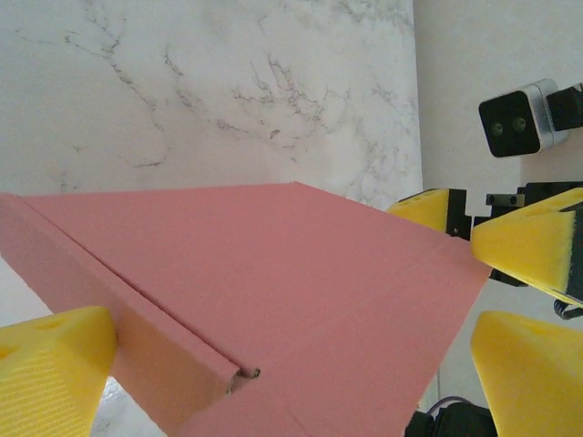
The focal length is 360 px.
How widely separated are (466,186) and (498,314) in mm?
635

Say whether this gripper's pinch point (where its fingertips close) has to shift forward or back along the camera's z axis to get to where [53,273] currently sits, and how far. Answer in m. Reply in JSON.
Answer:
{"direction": "forward", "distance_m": 0.021}

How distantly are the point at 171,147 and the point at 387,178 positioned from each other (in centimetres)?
35.7

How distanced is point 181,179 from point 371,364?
6.81 inches

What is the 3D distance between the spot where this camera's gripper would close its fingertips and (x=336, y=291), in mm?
25

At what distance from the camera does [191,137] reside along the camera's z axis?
0.228m

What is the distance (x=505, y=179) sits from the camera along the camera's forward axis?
616mm

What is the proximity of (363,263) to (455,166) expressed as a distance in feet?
1.946

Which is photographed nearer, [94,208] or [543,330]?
[543,330]

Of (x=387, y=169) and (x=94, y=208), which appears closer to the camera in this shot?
(x=94, y=208)

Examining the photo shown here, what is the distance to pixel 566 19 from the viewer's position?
0.529m

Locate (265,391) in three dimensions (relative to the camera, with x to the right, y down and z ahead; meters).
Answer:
(-0.005, 0.035, 0.071)

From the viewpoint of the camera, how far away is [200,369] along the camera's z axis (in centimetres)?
7.6

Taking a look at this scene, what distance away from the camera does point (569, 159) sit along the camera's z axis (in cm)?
21.3

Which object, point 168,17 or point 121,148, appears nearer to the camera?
point 121,148

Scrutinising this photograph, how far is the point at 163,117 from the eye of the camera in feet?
0.693

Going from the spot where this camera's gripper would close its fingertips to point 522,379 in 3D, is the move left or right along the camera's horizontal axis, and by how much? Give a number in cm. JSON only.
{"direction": "right", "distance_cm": 4.8}

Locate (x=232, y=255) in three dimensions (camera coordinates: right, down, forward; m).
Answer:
(-0.020, 0.014, 0.126)

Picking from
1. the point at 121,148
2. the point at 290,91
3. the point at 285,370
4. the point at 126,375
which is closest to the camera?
the point at 285,370

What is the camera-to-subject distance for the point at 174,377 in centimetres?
8.3

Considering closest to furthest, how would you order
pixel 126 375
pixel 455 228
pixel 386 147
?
pixel 126 375 → pixel 455 228 → pixel 386 147

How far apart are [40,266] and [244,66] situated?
0.660 ft

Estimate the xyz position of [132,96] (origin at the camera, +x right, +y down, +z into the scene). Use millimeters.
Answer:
(-87, -66, 195)

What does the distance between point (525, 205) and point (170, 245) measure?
8.62 inches

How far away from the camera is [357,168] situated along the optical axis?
1.393ft

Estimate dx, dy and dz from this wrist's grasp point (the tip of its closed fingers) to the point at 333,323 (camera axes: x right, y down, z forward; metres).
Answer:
(0.011, 0.000, 0.002)

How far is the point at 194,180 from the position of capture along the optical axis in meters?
0.231
